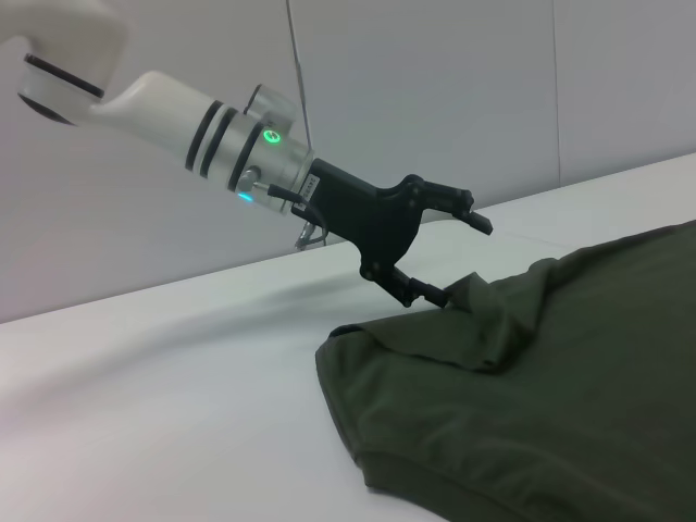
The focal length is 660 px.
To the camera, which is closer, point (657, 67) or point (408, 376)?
point (408, 376)

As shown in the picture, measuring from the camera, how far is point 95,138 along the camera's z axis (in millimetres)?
710

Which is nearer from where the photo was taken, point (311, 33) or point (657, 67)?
point (311, 33)

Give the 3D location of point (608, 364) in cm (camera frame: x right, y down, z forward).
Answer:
(16.4, 6.6, 42.8)

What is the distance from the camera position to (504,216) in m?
0.87

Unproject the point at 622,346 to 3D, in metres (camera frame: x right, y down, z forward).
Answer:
(0.182, 0.057, 0.451)

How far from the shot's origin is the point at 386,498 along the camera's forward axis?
0.34 meters

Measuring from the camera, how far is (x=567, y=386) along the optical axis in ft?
1.34

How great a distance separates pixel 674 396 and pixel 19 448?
416 mm

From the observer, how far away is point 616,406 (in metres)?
0.38

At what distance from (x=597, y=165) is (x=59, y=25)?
796 millimetres

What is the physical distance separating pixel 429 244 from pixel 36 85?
0.46 meters

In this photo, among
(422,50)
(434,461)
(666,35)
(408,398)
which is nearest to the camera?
(434,461)

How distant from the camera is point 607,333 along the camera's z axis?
1.549 feet

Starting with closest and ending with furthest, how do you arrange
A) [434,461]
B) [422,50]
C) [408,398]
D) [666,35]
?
[434,461] → [408,398] → [422,50] → [666,35]

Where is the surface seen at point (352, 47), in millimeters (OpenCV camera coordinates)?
(-2, -263, 809)

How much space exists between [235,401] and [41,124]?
403 millimetres

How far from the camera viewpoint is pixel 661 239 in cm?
65.8

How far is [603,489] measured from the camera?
30.2 centimetres

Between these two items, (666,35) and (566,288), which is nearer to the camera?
(566,288)

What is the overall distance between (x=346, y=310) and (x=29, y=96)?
1.016ft

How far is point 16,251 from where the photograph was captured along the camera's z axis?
706mm

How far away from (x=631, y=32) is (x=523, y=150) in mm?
242
